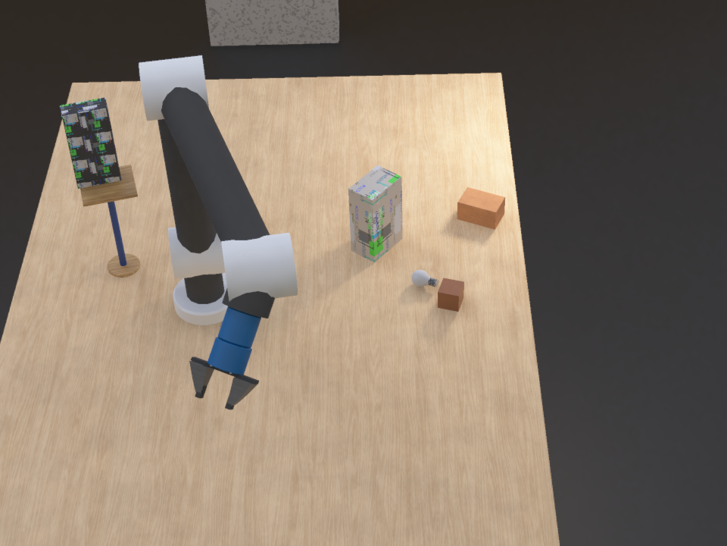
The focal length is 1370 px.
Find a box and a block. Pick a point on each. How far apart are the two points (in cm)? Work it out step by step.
Box: pixel (375, 213), depth ≈ 273.8 cm
Block: pixel (450, 294), depth ≈ 268.1 cm
Gap in the image plane ≈ 21.8 cm
Depth gap = 273.8 - 268.1 = 5.7 cm
Distance = √(gap in the image plane² + depth gap²) = √(21.8² + 5.7²) = 22.5 cm
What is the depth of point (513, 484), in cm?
238.8
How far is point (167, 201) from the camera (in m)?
2.986
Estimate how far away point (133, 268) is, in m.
2.817
